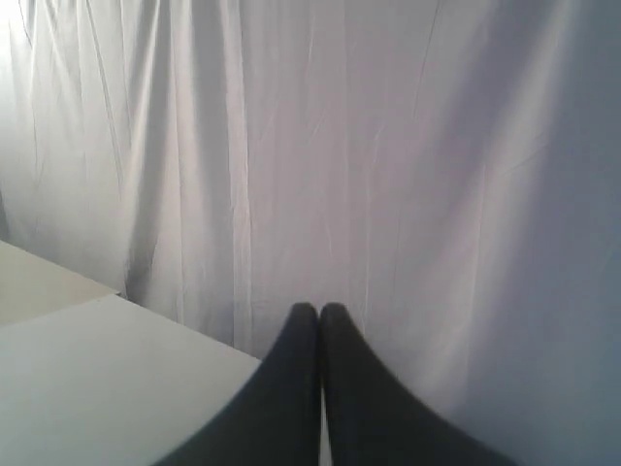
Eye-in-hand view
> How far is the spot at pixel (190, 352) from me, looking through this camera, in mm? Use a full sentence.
The z-distance from the camera to the spot at pixel (190, 352) is 1047 millimeters.
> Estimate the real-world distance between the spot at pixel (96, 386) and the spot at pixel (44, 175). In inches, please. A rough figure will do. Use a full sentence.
From the spot at pixel (96, 386) to the spot at pixel (44, 175) it is 47 inches.
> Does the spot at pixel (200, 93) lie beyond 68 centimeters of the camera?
yes
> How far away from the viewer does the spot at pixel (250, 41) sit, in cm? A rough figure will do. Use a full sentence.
From the lens, the spot at pixel (250, 41) is about 110 centimeters away.
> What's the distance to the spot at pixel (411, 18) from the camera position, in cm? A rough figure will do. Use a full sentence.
Looking through the camera, the spot at pixel (411, 18) is about 86 centimeters away.
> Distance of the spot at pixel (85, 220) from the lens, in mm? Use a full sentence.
Seen from the camera, the spot at pixel (85, 220) lies at a depth of 1656 millimeters.
